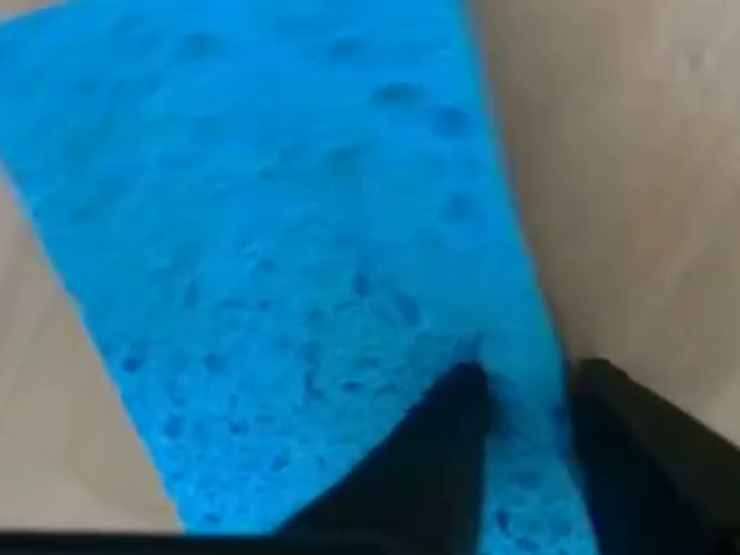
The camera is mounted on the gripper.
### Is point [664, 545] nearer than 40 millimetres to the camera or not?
No

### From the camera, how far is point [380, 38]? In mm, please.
79 millimetres

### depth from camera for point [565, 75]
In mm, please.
75 millimetres

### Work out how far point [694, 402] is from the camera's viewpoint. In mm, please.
87 millimetres

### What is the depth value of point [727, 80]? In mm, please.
72 millimetres

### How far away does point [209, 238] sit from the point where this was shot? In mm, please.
93 millimetres

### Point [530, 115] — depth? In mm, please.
78 millimetres

